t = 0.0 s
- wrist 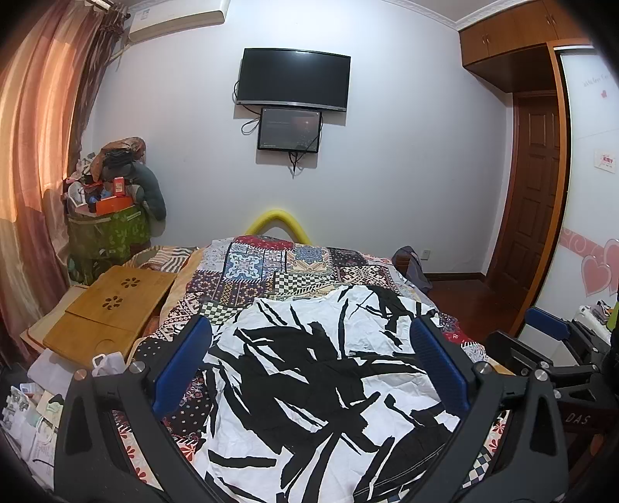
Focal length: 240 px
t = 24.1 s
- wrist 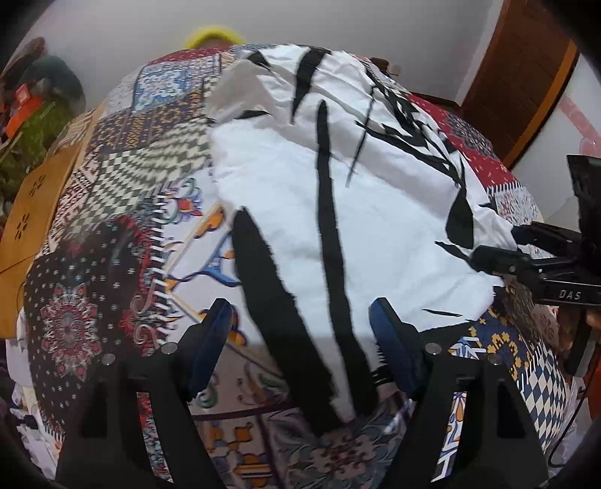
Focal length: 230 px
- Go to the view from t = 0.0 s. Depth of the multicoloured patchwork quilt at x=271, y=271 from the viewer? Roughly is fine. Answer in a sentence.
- Measured from the camera, the multicoloured patchwork quilt at x=271, y=271 is 3 feet away.
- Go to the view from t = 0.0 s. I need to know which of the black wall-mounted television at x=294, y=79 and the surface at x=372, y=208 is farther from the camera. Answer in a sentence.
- Of the black wall-mounted television at x=294, y=79 and the surface at x=372, y=208, the camera is farther from the surface at x=372, y=208.
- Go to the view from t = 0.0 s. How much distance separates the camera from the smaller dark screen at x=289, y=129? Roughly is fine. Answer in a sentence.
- The smaller dark screen at x=289, y=129 appears at a camera distance of 5 feet.
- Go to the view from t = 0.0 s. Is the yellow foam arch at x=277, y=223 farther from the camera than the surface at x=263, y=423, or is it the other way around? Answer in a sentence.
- From the camera's viewpoint, the farther of the yellow foam arch at x=277, y=223 and the surface at x=263, y=423 is the yellow foam arch at x=277, y=223.
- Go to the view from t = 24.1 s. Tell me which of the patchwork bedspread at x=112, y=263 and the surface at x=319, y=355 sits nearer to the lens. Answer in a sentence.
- Of the patchwork bedspread at x=112, y=263 and the surface at x=319, y=355, the lower depth value goes to the surface at x=319, y=355.
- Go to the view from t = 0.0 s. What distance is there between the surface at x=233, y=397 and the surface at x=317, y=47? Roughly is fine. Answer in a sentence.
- The real-world distance between the surface at x=233, y=397 and the surface at x=317, y=47 is approximately 6 feet.
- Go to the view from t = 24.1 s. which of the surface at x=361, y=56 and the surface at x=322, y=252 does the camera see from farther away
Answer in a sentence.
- Of the surface at x=361, y=56 and the surface at x=322, y=252, the camera is farther from the surface at x=361, y=56.
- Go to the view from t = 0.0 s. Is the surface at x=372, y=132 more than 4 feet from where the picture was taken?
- Yes
